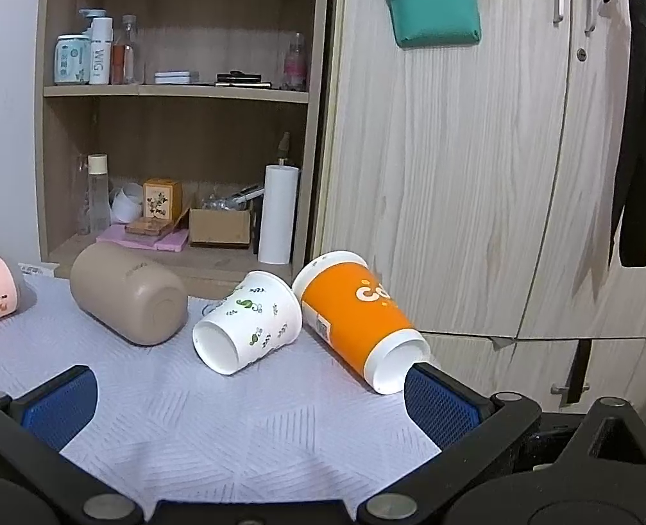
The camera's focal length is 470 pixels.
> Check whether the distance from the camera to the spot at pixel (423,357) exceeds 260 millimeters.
yes
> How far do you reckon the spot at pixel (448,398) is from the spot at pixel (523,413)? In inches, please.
roughly 1.0 inches
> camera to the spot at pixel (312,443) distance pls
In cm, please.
The camera is 32.9 centimeters from the spot at pixel (312,443).
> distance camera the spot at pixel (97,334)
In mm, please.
417 millimeters.
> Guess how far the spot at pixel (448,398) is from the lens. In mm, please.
It's roughly 109 millimeters from the lens.
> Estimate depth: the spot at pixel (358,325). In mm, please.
The spot at pixel (358,325) sits about 409 millimeters away.
